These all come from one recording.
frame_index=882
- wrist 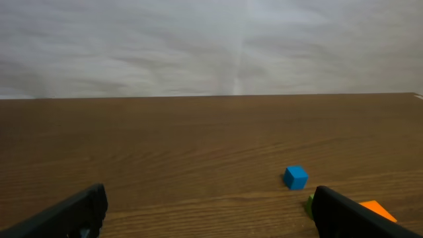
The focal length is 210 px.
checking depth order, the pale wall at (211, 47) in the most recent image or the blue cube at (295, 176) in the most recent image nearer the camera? the blue cube
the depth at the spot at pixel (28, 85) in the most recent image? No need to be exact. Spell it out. fifty-four centimetres
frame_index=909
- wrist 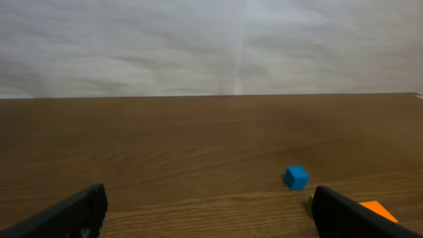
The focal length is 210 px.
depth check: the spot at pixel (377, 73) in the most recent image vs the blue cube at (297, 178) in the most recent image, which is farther the spot at pixel (377, 73) in the most recent image
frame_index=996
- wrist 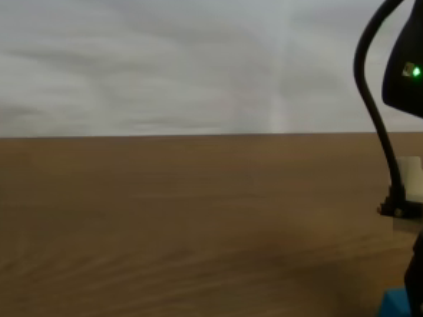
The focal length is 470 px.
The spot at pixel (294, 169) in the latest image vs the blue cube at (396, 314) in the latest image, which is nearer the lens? the blue cube at (396, 314) in the latest image
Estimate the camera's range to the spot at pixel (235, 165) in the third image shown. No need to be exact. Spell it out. fifty-nine centimetres
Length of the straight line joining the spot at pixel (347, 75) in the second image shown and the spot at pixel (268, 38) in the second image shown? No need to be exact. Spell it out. thirty-five centimetres
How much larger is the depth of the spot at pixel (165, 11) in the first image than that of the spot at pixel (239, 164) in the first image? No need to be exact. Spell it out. fourteen centimetres
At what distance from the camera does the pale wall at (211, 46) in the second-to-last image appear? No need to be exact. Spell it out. sixty centimetres
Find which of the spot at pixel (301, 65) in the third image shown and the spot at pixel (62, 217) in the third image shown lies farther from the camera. the spot at pixel (301, 65) in the third image shown
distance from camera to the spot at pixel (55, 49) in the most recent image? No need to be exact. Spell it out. fifty-eight centimetres
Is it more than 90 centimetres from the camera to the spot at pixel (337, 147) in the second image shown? nope
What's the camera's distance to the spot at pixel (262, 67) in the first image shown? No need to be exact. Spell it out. sixty-seven centimetres
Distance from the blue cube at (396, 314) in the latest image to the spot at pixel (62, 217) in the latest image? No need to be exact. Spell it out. thirty-one centimetres
